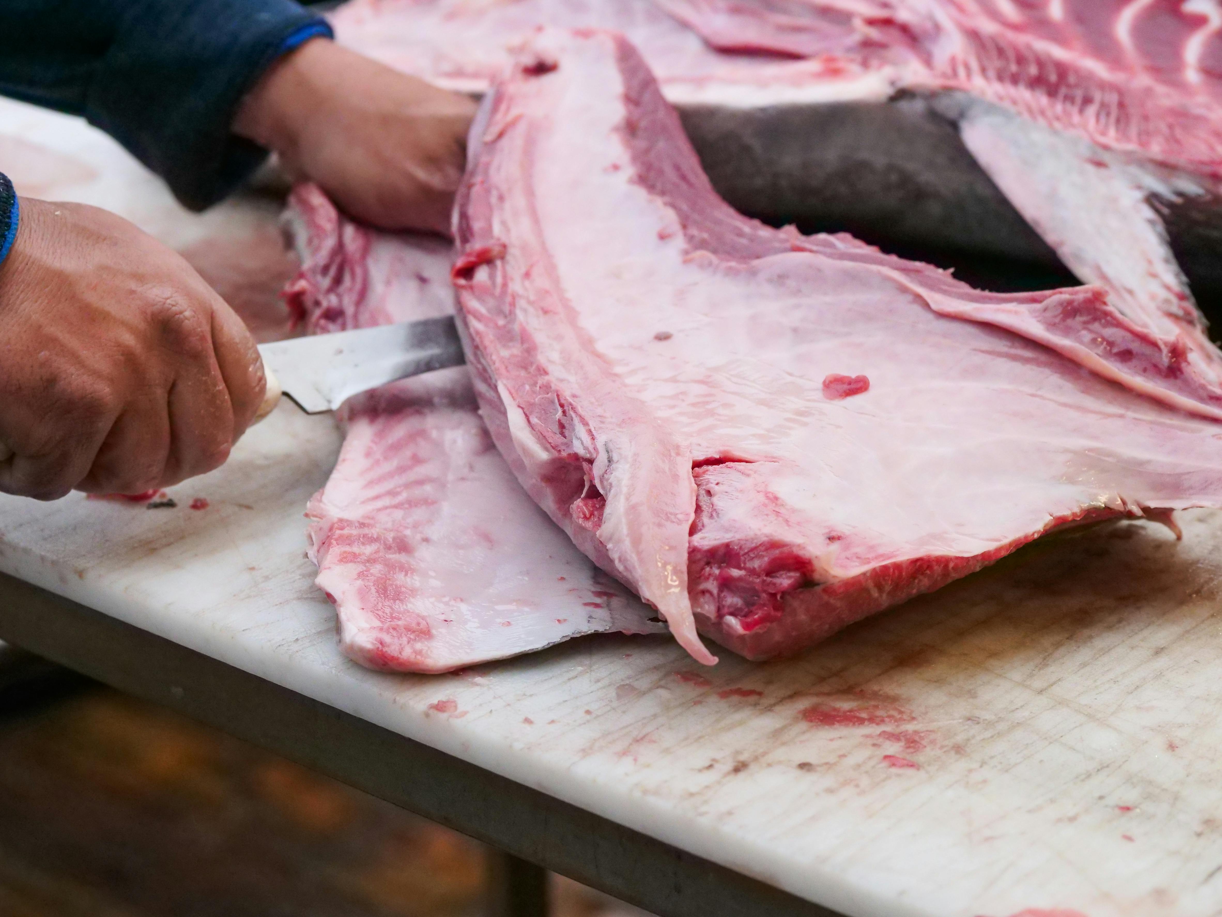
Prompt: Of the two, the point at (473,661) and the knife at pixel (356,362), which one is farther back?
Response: the knife at pixel (356,362)

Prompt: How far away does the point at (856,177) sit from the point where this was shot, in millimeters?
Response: Roughly 1317 mm.

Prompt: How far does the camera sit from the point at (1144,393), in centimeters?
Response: Maybe 95.4 cm.

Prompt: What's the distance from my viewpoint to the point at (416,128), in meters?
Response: 1.313 m or so.

